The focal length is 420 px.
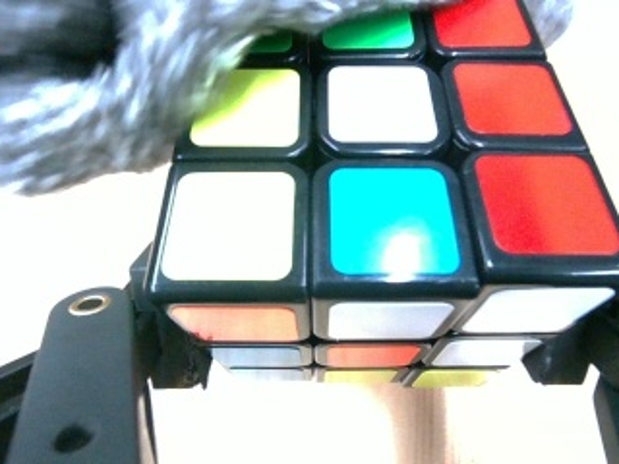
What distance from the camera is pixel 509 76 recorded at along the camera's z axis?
7.2cm

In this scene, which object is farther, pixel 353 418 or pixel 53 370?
pixel 353 418

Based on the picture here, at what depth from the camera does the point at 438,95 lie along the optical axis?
7.1cm

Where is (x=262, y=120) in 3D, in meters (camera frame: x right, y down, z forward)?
(-0.008, -0.019, 0.071)

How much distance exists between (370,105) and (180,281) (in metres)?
0.042

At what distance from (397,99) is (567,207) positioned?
0.032 m

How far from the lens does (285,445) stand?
0.133m

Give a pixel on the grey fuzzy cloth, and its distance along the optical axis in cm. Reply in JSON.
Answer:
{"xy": [62, 87], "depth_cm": 7.7}

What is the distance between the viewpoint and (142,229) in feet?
0.571

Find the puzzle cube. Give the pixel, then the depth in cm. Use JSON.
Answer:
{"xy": [382, 203], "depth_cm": 6.2}

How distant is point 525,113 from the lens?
0.068m

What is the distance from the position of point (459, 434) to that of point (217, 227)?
10.7 cm

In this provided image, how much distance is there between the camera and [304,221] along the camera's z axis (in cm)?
6.2

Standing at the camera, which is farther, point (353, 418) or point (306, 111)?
point (353, 418)

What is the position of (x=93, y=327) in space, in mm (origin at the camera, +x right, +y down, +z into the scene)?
(-33, 15, 65)

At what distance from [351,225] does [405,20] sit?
47 mm

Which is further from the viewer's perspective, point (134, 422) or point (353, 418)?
point (353, 418)

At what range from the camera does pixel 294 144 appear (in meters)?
0.068

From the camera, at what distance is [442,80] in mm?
73
